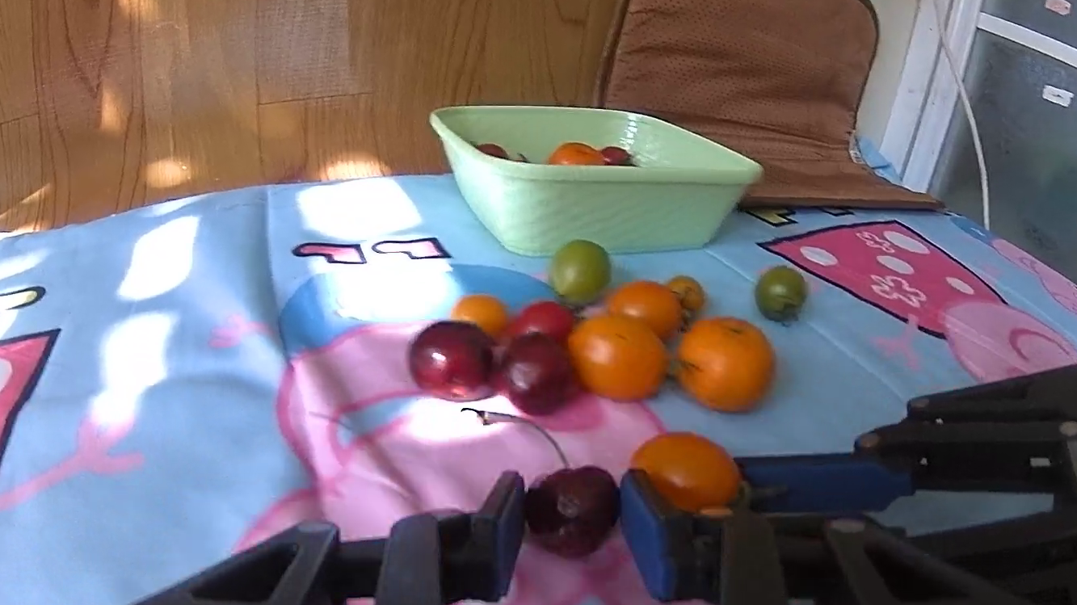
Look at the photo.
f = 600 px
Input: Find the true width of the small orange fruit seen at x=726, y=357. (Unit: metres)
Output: About 0.037 metres.
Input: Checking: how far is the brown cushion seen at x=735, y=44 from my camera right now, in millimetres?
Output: About 510 millimetres.
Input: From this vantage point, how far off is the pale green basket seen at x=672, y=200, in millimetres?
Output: About 312 millimetres.
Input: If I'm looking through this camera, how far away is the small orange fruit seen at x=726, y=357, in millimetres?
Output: About 212 millimetres.
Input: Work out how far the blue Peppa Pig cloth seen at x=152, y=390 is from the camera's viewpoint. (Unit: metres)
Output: About 0.180 metres.
